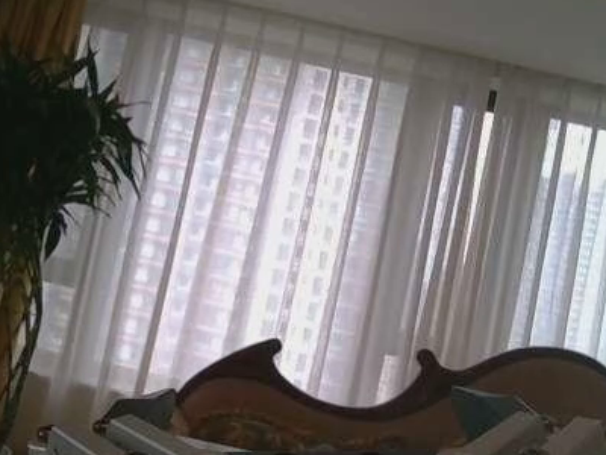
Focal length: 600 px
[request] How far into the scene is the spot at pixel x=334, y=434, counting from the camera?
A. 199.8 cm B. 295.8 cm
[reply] A. 199.8 cm
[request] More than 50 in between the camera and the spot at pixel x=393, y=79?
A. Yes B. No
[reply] A. Yes
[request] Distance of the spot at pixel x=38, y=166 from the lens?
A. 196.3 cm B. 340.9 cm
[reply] A. 196.3 cm
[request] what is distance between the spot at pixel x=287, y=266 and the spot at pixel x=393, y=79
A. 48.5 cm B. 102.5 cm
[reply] B. 102.5 cm
